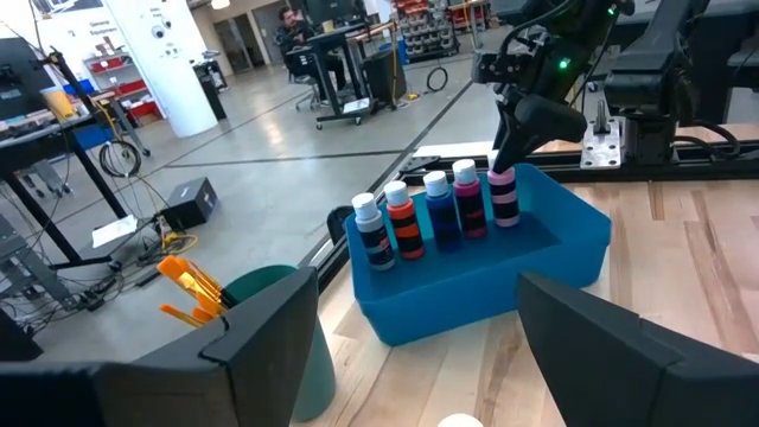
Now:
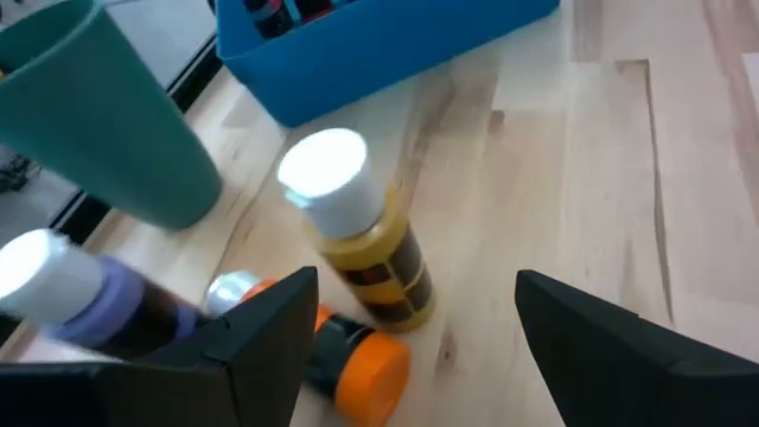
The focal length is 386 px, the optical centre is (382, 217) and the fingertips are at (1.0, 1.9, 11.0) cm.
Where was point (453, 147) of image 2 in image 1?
[520, 393]
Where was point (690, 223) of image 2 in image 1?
out of view
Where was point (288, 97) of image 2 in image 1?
[395, 328]
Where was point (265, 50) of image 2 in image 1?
[385, 301]
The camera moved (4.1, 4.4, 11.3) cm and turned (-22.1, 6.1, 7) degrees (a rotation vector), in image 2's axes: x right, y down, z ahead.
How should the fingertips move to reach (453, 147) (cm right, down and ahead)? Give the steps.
Match in image 1: (520, 393)
Lens distortion: small
With the camera's turn undone = (520, 393) rotated by (22.1, -6.1, -7) degrees = (475, 217)
Disparity in y = 217 − 147 = 70 px
Pixels from centre = 217 − 217 = 0 px
Depth = (focal length × move down − pixels from centre × move ahead) ÷ disparity = (386 × 4.4 − 0 × 11.3) ÷ 70 = (1698.4 − 0) ÷ 70 = 1698.4 ÷ 70 = 24.3 cm
Right of the camera = (x − centre x) × depth ÷ focal length = (453 − 382) × 24.3 ÷ 386 = 4.5 cm
Down from the camera = (y − centre y) × depth ÷ focal length = (147 − 217) × 24.3 ÷ 386 = -4.4 cm
Offset = (right, down, depth) − fingertips = (4.5, -4.4, 24.3) − (1.0, 1.9, 11.0) = (3.5, -6.3, 13.3) cm
Between the fingers? no
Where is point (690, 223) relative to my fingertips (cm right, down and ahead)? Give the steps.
Match in image 1: out of view, so can't triangulate
Estimated depth ≈ 16.9 cm
Right of the camera ≈ 13.7 cm
Down from the camera ≈ 0.3 cm
Offset = (right, down, depth) − fingertips = (13.7, 0.3, 16.9) − (1.0, 1.9, 11.0) = (12.7, -1.6, 5.9) cm
Between the fingers? no
